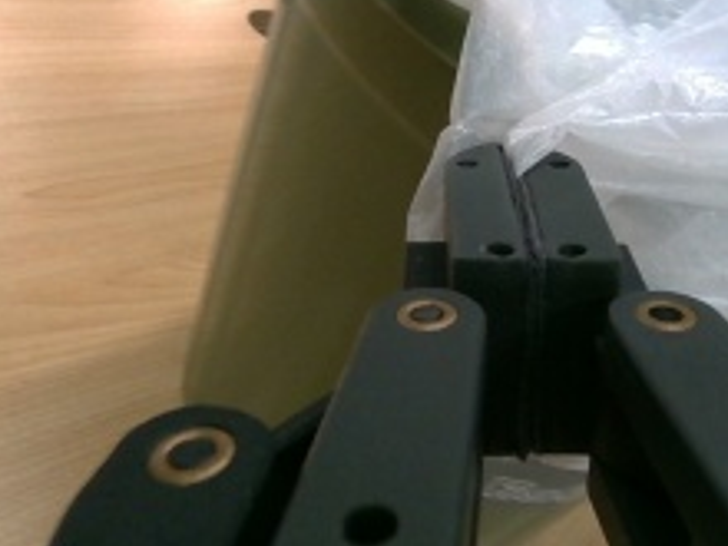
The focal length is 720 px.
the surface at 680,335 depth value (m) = 0.070
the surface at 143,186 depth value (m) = 0.352
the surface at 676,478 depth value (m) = 0.058
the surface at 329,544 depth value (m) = 0.052
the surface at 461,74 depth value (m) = 0.120
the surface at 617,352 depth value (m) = 0.072
